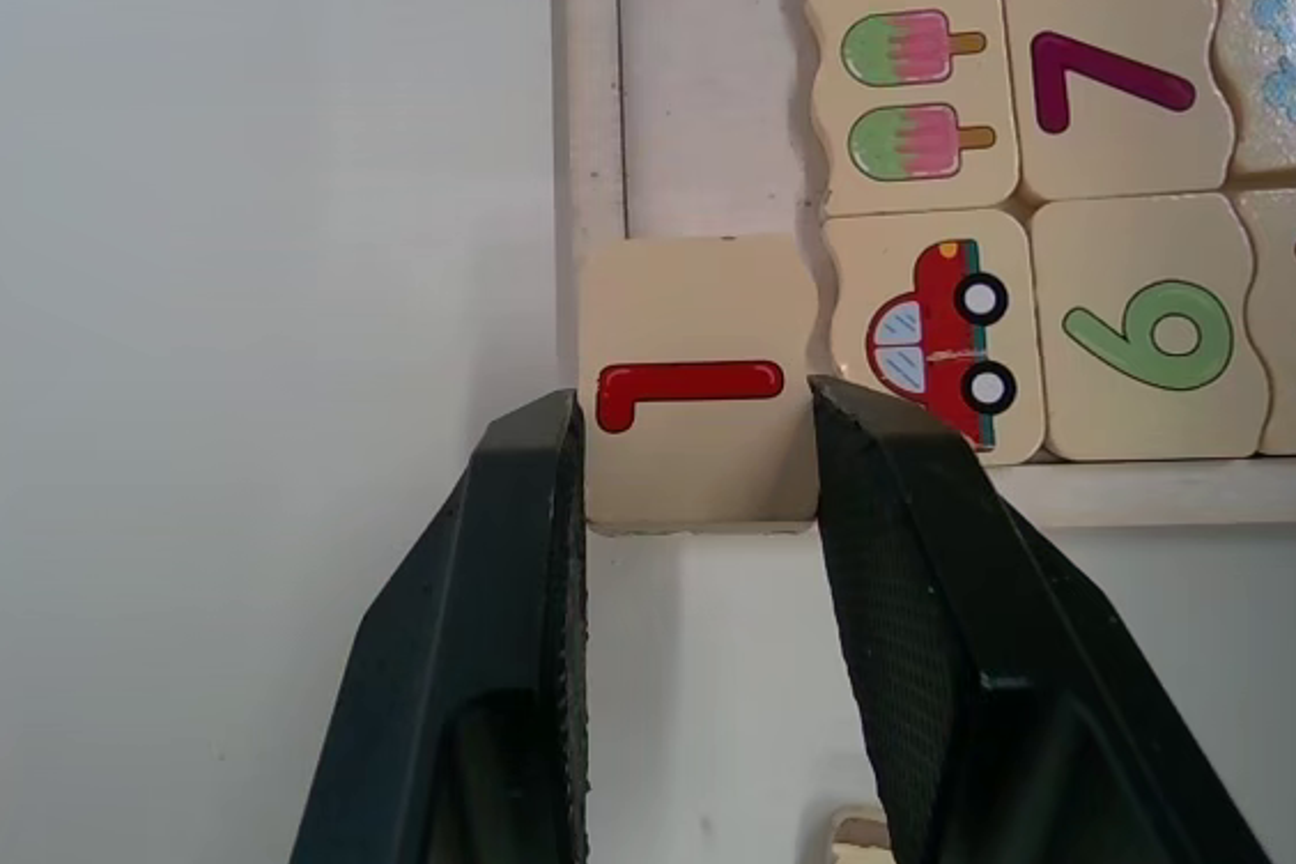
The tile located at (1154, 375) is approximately 2.7 cm in width.
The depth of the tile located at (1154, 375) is 12.5 cm.
